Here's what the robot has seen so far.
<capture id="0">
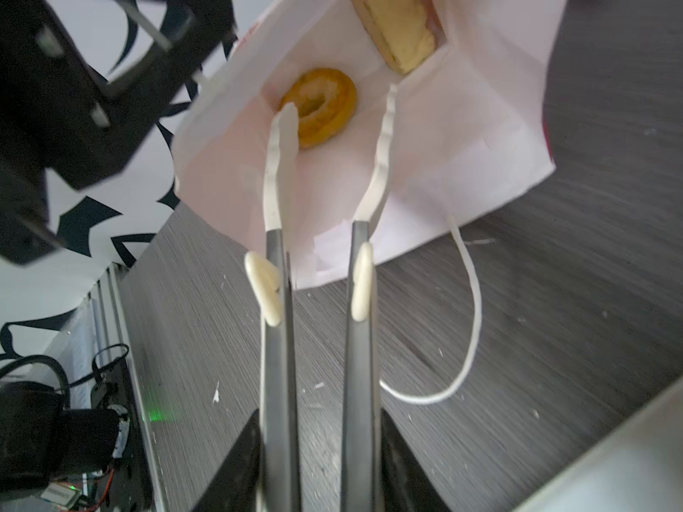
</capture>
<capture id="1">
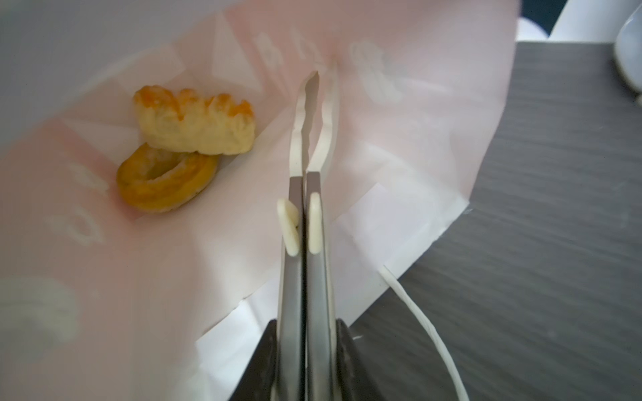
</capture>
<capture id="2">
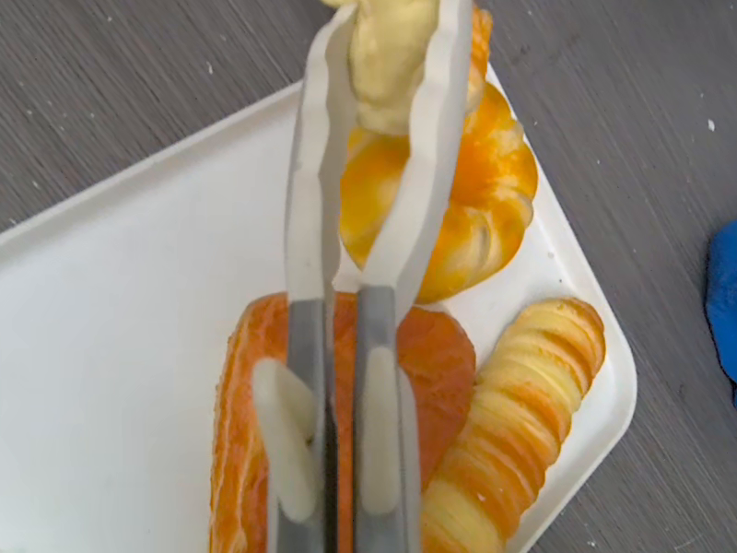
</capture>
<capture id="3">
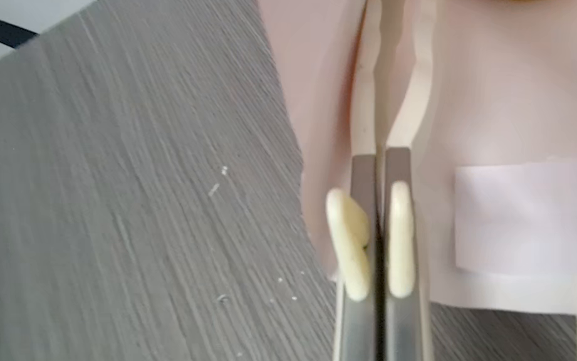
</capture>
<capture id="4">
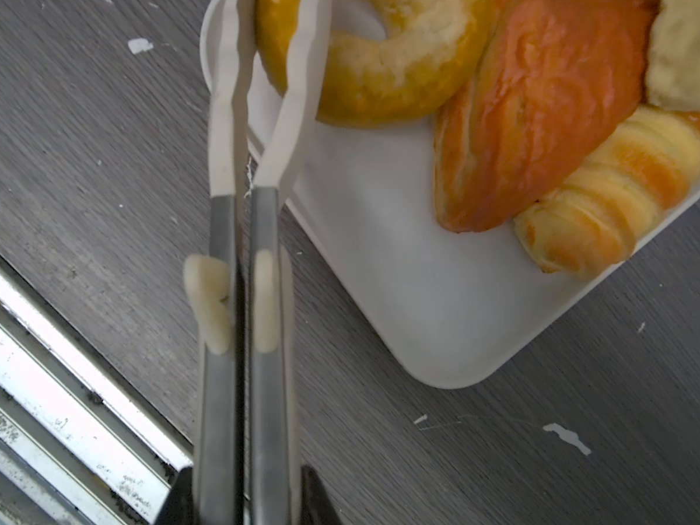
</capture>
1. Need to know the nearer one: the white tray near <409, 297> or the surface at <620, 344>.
the white tray near <409, 297>
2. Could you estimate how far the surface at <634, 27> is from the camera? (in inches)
7.8 in
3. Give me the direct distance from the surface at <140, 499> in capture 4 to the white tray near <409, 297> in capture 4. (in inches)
6.8 in
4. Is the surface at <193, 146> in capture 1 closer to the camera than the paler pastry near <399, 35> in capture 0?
yes
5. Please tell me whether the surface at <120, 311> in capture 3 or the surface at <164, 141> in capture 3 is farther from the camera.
the surface at <164, 141> in capture 3
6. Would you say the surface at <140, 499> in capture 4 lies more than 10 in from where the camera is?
no
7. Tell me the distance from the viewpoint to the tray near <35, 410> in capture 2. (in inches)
8.1 in
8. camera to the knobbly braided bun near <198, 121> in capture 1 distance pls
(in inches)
8.9 in
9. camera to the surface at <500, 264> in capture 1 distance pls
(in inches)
5.7 in
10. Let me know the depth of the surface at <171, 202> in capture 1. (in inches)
9.3 in
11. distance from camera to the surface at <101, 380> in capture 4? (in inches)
6.9 in
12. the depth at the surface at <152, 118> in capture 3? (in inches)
11.0 in
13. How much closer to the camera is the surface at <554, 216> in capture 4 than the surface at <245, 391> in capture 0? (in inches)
2.3 in
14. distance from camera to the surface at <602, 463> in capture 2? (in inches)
13.3 in
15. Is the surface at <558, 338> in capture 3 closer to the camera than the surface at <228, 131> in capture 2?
yes
